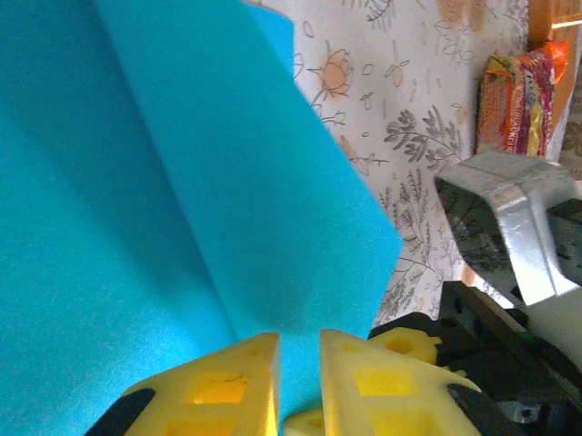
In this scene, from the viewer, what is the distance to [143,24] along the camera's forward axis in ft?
0.26

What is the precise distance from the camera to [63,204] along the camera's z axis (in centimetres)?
7.9

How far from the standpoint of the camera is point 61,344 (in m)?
0.08

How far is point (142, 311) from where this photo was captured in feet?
0.31

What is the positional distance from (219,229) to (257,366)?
0.135ft

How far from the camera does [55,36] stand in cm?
7.3

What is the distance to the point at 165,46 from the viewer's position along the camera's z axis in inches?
3.17

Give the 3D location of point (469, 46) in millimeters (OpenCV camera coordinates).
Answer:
(114, -112, 228)

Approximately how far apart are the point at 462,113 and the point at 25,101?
0.24m

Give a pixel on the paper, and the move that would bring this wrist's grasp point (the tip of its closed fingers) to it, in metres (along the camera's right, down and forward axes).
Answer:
(182,182), offset (-0.032, -0.044, 0.002)

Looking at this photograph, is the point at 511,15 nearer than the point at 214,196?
No

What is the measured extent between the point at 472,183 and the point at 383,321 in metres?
0.12

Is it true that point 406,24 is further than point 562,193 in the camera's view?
Yes

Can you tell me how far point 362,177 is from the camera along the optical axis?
164mm

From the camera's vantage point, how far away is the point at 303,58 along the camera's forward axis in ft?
0.41

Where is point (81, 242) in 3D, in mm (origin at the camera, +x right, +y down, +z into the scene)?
(-50, 6, 83)

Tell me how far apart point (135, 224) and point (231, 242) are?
0.084 feet

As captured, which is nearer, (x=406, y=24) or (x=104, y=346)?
(x=104, y=346)
